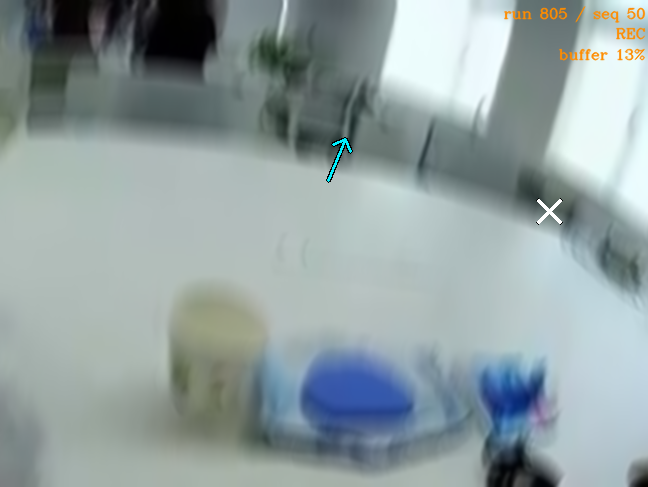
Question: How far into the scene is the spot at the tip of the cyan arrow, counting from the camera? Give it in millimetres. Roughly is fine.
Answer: Approximately 3578 mm.

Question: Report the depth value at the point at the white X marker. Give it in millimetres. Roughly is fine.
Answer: About 2357 mm.

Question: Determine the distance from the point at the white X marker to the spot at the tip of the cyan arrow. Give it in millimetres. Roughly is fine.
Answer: About 1755 mm.

